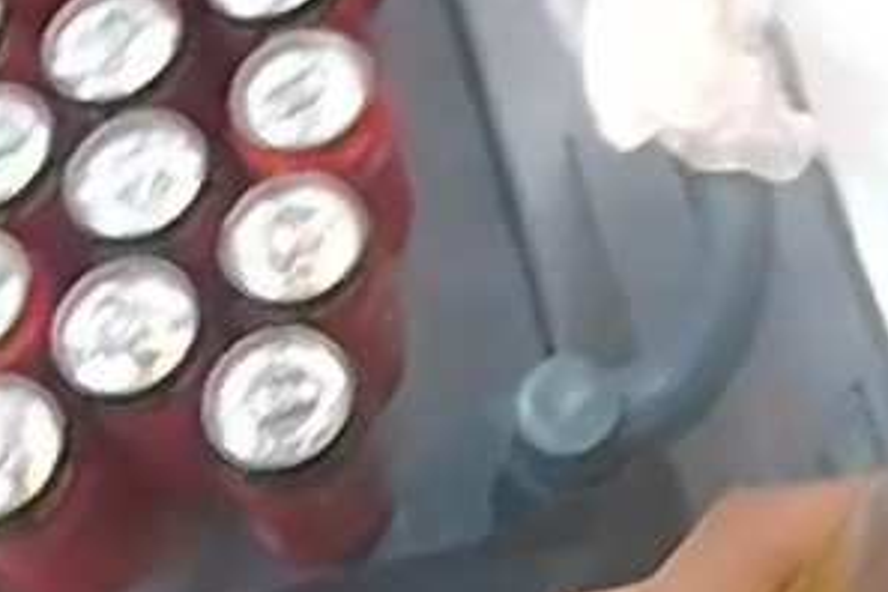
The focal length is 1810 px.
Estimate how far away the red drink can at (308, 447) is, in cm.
73.5
